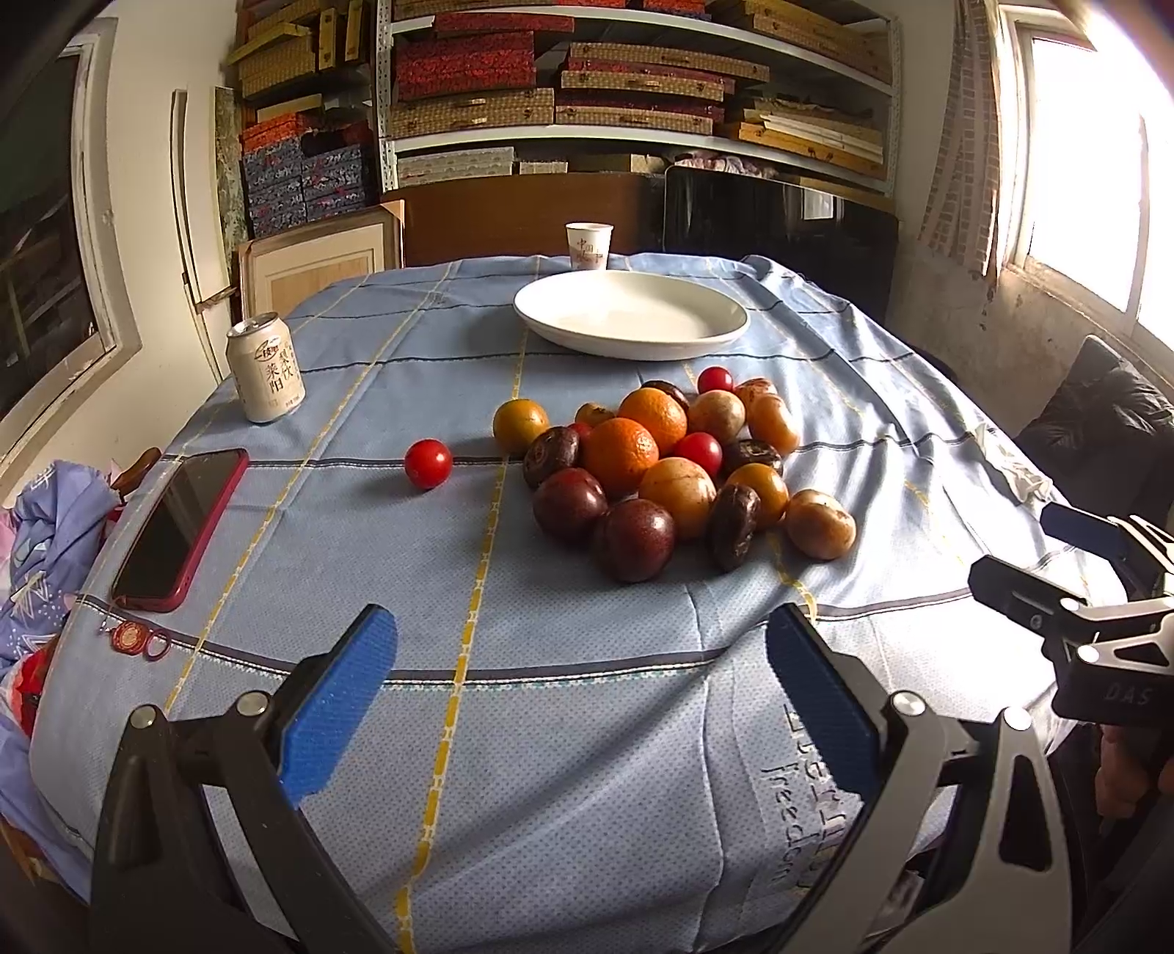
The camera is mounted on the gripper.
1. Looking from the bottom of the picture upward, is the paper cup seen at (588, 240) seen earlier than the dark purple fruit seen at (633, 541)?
no
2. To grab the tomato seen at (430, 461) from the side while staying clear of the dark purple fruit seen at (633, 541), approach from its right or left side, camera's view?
left
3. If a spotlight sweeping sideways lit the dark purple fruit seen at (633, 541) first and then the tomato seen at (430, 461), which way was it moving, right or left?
left
